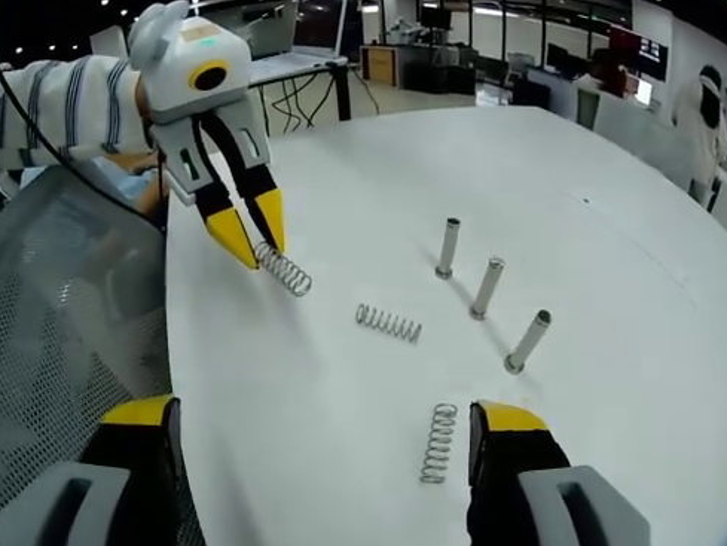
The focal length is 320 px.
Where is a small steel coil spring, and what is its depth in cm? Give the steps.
Pixel: (387, 322)
Endpoints: (357, 311), (418, 334)
Size in the image = √((418 - 357)² + (334 - 311)²) = 65 px
Real size ≈ 5.3 cm
Distance = focal length × real size / size in the image = 320 × 5.3 / 65 = 26.1 cm
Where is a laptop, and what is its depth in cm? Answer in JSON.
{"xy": [321, 52], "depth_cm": 57.8}
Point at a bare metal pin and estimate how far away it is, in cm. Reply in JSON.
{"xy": [516, 359], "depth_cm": 19.1}
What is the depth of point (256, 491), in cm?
15.7
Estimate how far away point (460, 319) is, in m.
0.24
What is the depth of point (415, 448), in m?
0.17
